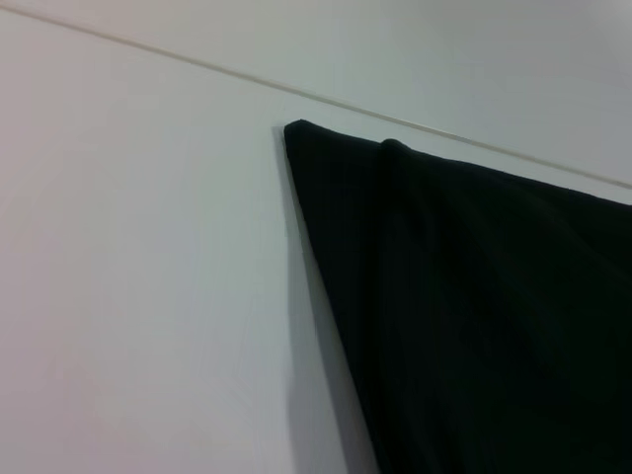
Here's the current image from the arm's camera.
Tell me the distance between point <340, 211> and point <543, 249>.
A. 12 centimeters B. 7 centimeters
A
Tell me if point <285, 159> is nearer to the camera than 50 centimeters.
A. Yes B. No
A
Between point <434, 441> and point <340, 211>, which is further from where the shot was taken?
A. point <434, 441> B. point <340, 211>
B
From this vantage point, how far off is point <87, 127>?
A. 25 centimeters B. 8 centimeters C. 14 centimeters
A
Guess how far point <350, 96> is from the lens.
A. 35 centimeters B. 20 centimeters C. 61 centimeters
A
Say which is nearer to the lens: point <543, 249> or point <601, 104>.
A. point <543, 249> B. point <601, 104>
A
